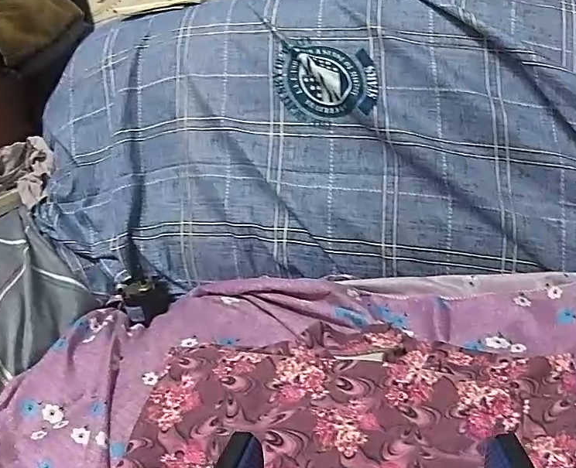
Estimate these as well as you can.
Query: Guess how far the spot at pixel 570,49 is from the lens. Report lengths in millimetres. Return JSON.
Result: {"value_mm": 512}
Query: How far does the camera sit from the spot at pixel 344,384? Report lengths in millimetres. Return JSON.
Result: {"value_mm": 408}
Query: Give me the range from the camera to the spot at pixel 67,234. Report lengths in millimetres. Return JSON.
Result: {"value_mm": 704}
